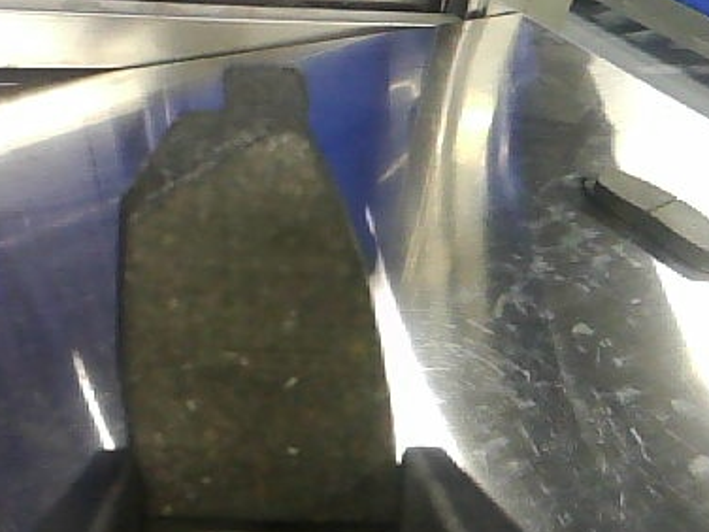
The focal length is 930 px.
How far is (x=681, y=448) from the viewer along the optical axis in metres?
0.439

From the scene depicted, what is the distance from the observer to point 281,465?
0.382 ft

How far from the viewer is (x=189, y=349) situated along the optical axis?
0.110m

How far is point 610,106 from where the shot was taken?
73.4cm

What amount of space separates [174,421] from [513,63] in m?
0.706

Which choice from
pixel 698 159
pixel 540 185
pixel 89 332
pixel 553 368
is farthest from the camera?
pixel 698 159

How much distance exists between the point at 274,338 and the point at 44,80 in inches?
22.36

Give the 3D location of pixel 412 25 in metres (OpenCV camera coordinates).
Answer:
(0.049, -0.207, 0.813)

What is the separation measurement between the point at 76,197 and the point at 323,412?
0.436 m

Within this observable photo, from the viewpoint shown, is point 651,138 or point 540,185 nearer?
point 540,185

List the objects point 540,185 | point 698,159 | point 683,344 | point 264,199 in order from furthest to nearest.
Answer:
point 698,159 > point 540,185 > point 683,344 > point 264,199

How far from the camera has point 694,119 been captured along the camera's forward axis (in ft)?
2.449

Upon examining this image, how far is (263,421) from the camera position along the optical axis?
11.5 centimetres

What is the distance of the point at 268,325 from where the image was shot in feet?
0.371

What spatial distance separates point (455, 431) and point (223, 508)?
32.0 centimetres

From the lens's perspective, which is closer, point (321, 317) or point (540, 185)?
point (321, 317)

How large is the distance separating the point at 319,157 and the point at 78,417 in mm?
315

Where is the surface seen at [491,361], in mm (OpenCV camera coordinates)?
(67, 47, 467)

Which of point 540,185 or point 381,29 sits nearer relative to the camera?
point 540,185

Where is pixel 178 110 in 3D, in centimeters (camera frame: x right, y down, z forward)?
(-11.9, -10.5, 62.1)

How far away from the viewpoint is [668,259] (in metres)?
0.570

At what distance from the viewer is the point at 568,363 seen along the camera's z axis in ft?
1.559

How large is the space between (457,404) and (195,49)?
379 mm
